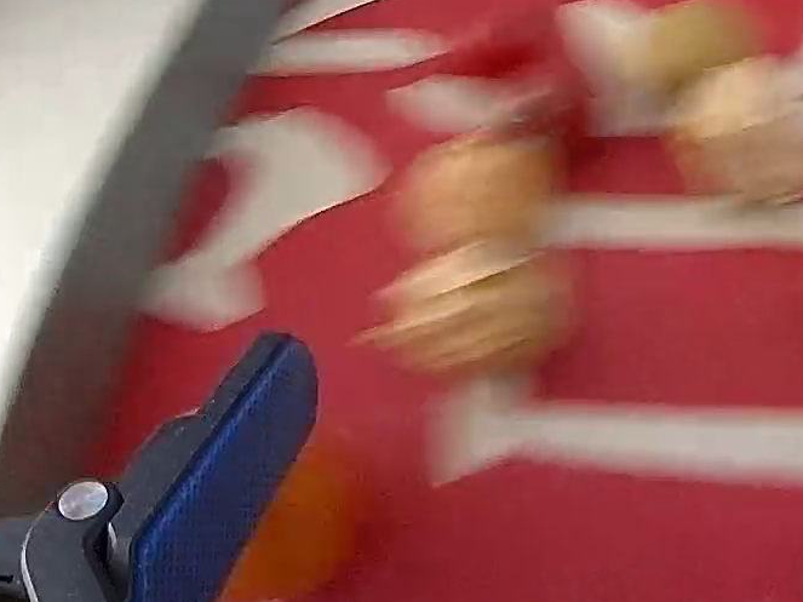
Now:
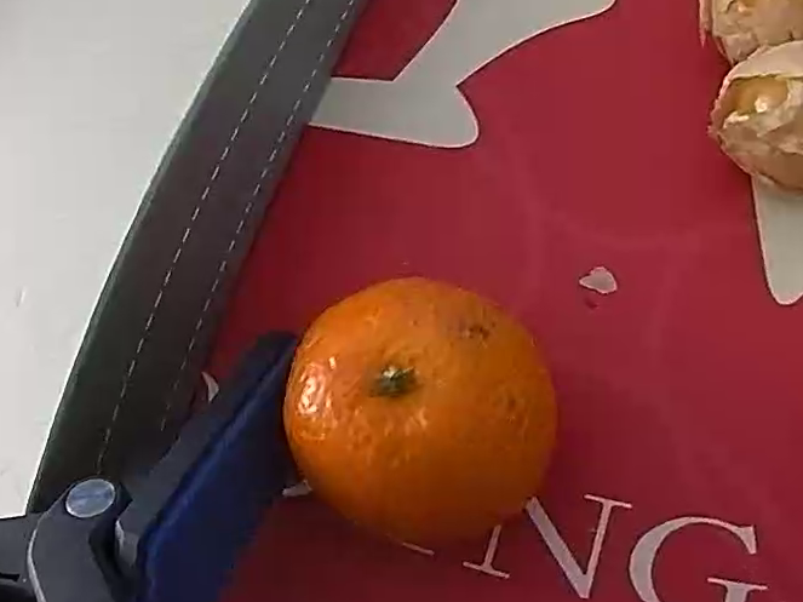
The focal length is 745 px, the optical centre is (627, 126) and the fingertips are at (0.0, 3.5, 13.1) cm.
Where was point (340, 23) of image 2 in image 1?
[160, 214]
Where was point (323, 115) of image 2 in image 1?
[145, 300]
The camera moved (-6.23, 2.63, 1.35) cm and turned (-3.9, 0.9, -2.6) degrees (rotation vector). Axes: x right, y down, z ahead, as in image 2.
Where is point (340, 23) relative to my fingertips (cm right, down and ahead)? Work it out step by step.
In image 1: (160, 214)
Lens distortion: too large to triangulate
Depth ≈ 14.3 cm
Right of the camera ≈ -5.8 cm
Down from the camera ≈ -2.1 cm
From the fingertips = (right, down, depth) - fingertips = (-5.8, -2.1, 14.3) - (0.0, 3.5, 13.1) = (-5.8, -5.6, 1.2) cm
Would the fingertips close on that exact spot? no
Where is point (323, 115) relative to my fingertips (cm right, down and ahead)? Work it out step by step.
In image 1: (145, 300)
Lens distortion: too large to triangulate
Depth ≈ 14.3 cm
Right of the camera ≈ -6.2 cm
Down from the camera ≈ -0.2 cm
From the fingertips = (right, down, depth) - fingertips = (-6.2, -0.2, 14.3) - (0.0, 3.5, 13.1) = (-6.2, -3.7, 1.2) cm
Would the fingertips close on that exact spot? no
